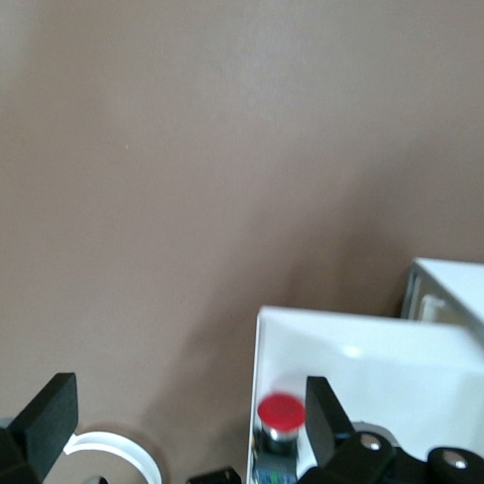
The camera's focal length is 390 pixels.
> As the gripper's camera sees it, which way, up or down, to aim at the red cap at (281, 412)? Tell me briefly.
Needs to go down.
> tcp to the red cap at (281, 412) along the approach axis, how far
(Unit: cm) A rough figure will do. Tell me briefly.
Close to 11 cm.
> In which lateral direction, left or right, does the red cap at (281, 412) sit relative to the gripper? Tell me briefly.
The red cap at (281, 412)? right.
